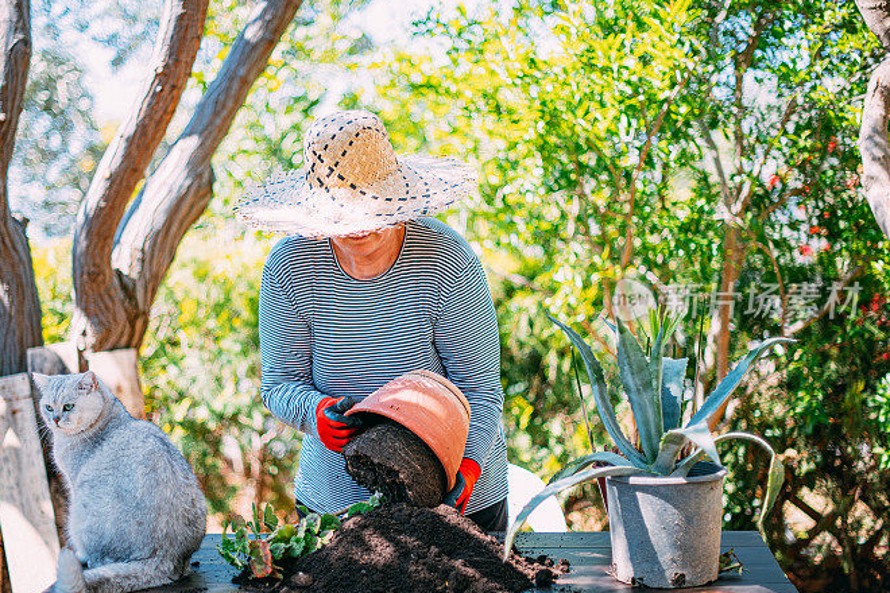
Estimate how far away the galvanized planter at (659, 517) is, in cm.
182.3
